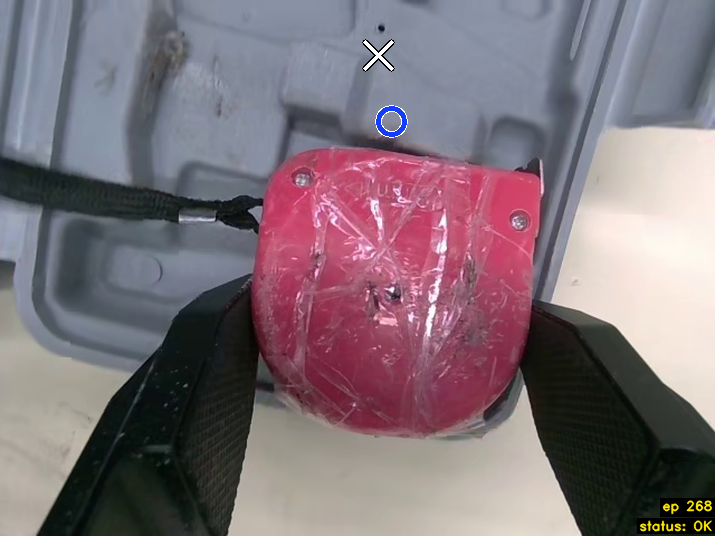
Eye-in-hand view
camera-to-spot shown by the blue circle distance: 0.100 metres.
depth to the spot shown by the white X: 0.102 metres.
